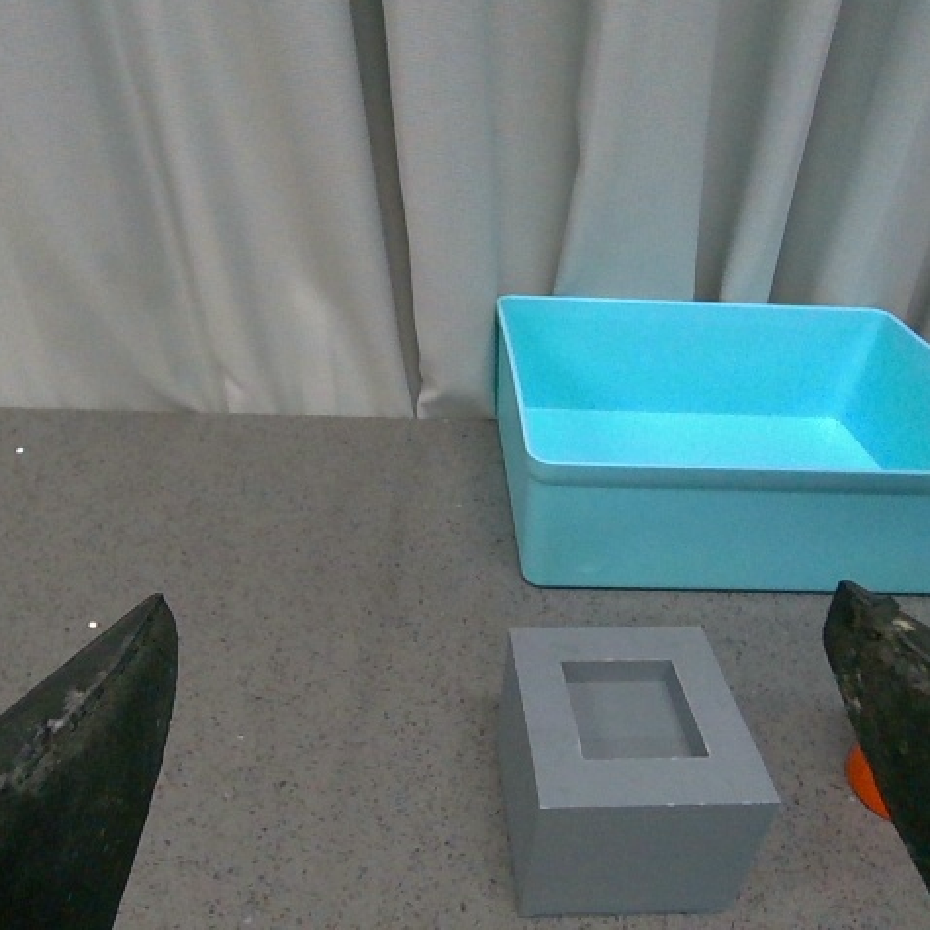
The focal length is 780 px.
Swiping the square-recess cube at column 633, row 793 toward the gripper: right or left, from the camera's view?
Answer: Left
To drag the box at column 776, row 502 toward the middle of the image, which side of it do you hold, right or left?
Answer: Left
